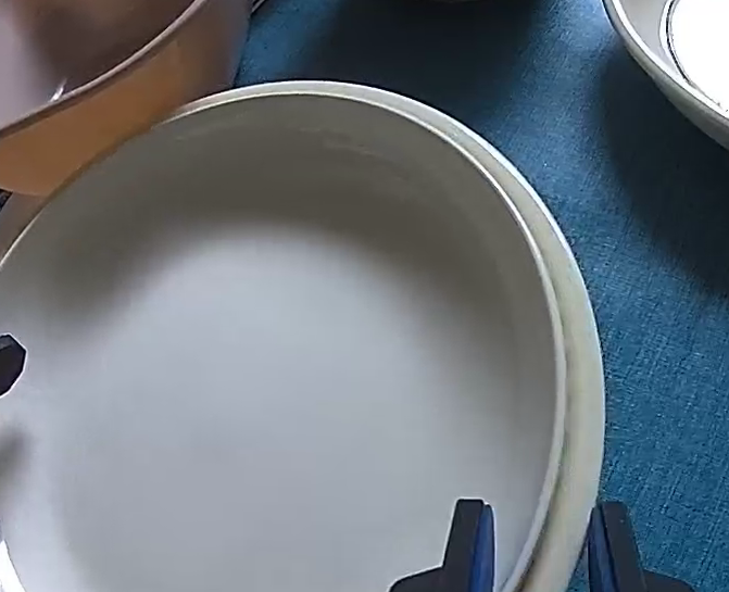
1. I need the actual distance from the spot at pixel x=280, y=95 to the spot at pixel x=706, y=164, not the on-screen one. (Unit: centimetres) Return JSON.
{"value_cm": 12.9}
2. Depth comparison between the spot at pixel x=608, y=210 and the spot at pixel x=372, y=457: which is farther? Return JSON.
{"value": "spot at pixel x=608, y=210"}
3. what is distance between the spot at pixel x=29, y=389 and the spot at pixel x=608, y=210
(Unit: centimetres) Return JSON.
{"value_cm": 18.3}
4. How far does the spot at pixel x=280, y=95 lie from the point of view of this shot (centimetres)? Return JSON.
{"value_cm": 18.4}
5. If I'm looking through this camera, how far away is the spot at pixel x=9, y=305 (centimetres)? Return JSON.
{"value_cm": 19.0}
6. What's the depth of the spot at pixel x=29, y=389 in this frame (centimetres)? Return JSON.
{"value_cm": 18.7}
